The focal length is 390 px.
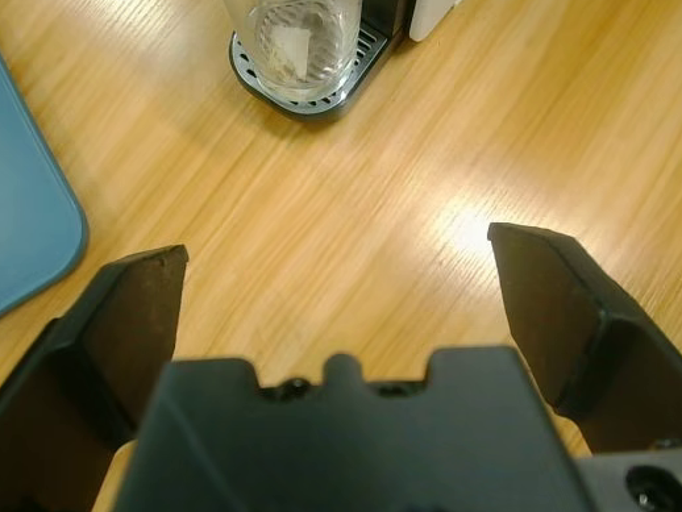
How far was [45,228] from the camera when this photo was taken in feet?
0.830

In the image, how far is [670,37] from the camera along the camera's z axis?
0.278m

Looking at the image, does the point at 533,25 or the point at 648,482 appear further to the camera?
the point at 533,25

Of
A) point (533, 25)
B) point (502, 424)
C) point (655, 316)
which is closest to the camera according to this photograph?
point (502, 424)

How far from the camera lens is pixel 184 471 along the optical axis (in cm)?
4.4

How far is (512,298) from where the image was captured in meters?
0.108

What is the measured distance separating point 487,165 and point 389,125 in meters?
0.071

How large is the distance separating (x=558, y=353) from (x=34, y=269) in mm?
295

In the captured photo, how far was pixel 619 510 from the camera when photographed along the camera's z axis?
0.143 feet

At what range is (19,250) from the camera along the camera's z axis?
25.1 cm

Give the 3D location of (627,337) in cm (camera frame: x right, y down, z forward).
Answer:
(5.3, 1.5, 7.3)

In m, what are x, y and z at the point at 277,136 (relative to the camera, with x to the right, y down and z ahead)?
(-0.043, -0.080, 0.266)

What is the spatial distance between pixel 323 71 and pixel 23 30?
0.234 metres

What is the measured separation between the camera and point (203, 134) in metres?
0.266

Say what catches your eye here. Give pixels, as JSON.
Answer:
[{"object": "glass", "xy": [290, 12]}]

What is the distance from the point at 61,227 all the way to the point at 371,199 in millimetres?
204

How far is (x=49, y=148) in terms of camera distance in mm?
259

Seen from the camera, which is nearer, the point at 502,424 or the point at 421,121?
the point at 502,424
